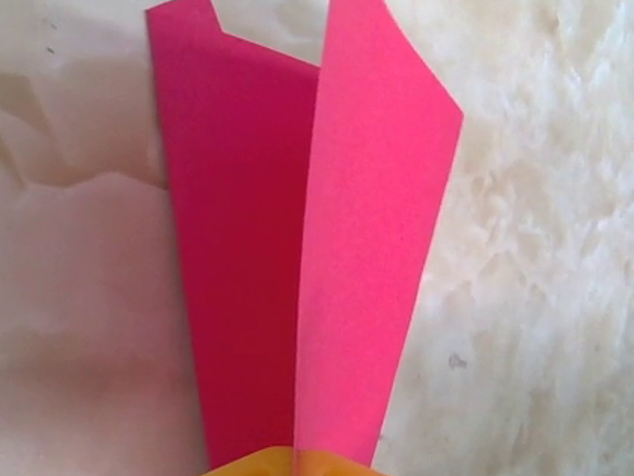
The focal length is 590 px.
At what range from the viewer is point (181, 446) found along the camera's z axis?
139 millimetres

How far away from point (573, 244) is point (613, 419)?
0.453 feet

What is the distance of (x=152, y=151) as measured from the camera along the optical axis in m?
0.129

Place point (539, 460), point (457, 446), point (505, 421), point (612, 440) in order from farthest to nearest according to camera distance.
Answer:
point (612, 440) > point (539, 460) > point (505, 421) > point (457, 446)

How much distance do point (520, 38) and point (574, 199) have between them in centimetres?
9.1

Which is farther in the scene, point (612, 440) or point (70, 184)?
point (612, 440)

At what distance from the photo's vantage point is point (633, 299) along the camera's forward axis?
1.219 feet

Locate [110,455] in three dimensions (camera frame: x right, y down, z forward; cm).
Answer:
(-4.5, 4.8, 12.6)

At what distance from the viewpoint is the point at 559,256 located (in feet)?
0.939

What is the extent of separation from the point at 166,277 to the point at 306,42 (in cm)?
7.4

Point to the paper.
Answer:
(320, 243)

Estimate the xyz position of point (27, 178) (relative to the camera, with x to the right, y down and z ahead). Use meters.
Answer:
(-0.055, -0.011, 0.111)

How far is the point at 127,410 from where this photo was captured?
128mm

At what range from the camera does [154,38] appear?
0.418ft

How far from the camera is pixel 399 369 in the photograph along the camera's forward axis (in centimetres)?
20.0

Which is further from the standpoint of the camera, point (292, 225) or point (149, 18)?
point (292, 225)

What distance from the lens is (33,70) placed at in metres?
0.110

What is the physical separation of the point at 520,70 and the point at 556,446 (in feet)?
0.616
